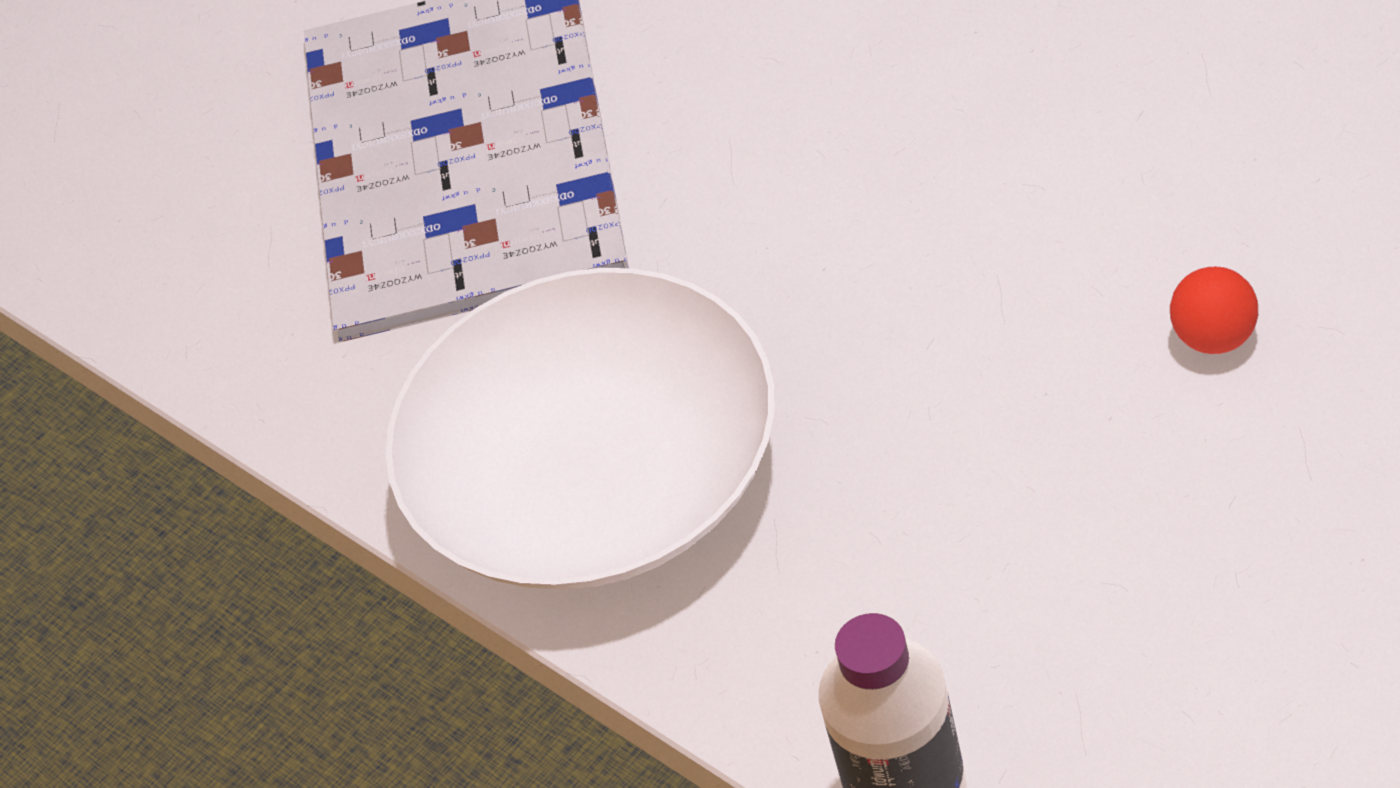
### which is deeper the bottle or the book
1) the book 2) the bottle
1

### Verify: width of the ball > 0.06 meters?
1) Yes 2) No
2

### Kindly provide the distance between the bowl located at (581, 428) and the bottle located at (888, 710).
1) 0.30 meters 2) 0.11 meters 3) 0.06 meters 4) 0.18 meters
1

